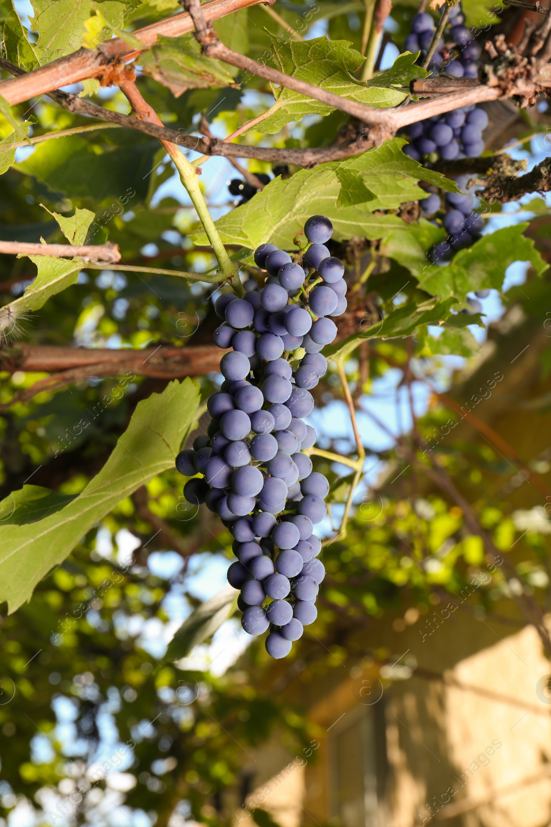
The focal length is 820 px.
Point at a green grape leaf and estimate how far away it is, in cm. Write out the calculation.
Position in the image: (324, 200)
Edges: (195, 237), (443, 175)
Span in the image = sqrt((443 - 195)^2 + (237 - 175)^2) = 256 px
Physical span: about 12.6 cm
Distance = focal length * physical span / span in the image = 820 * 12.6 / 256 = 40.4 cm
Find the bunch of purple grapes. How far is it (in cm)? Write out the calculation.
Position in the image: (272, 433)
Edges: (268, 652), (308, 218)
Span in the image = sqrt((308 - 268)^2 + (652 - 218)^2) = 436 px
Physical span: about 19.2 cm
Distance = focal length * physical span / span in the image = 820 * 19.2 / 436 = 36.1 cm
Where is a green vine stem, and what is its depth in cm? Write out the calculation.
Position in the image: (190, 188)
Edges: (131, 80), (243, 295)
Span in the image = sqrt((243 - 131)^2 + (295 - 80)^2) = 242 px
Physical span: about 10.4 cm
Distance = focal length * physical span / span in the image = 820 * 10.4 / 242 = 35.2 cm
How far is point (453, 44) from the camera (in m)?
0.539
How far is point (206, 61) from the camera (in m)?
0.303
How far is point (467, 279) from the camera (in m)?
0.496
